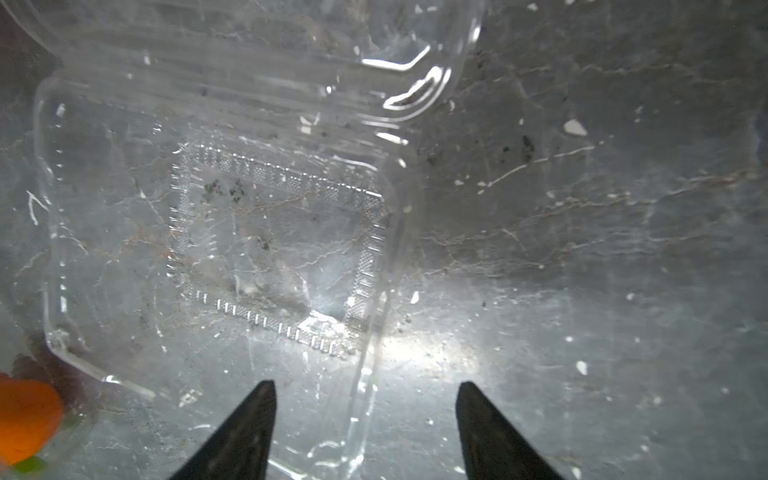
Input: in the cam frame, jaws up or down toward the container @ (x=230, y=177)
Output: Up
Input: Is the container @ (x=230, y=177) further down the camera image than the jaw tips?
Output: No
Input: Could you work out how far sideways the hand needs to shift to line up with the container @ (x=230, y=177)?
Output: 8.5cm left
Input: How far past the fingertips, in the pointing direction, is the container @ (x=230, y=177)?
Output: 9.7cm
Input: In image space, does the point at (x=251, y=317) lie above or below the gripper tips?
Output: Above
